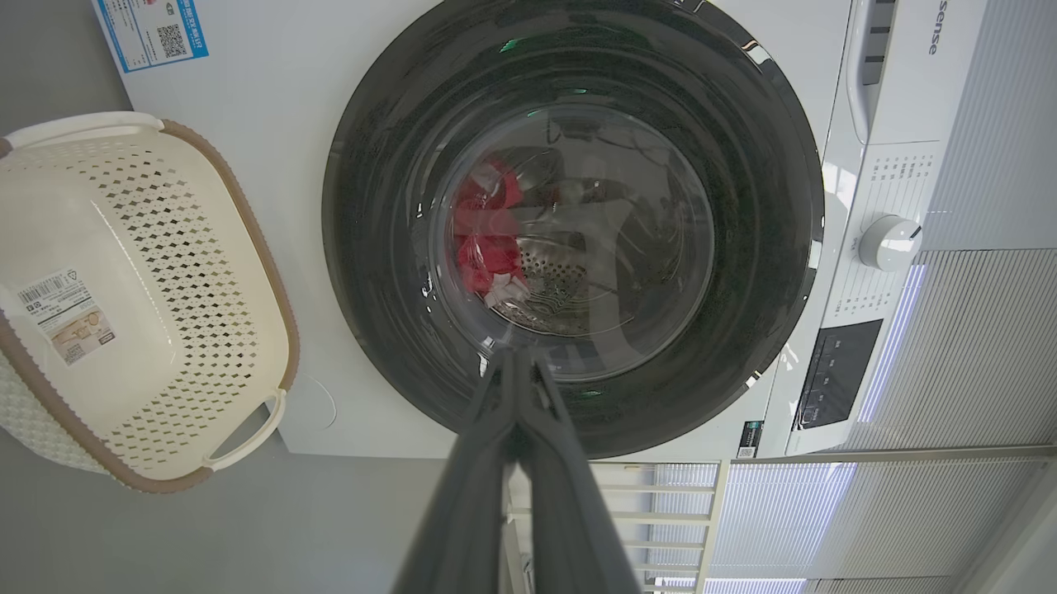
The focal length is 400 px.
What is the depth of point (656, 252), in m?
0.423
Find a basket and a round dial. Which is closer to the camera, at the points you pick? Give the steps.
Basket: pixel (149, 332), depth ≈ 40.8 cm
Round dial: pixel (889, 244), depth ≈ 35.2 cm
Comparison: 35.2 < 40.8
Closer to the camera: round dial
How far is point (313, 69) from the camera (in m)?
0.349
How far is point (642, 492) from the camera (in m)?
1.441
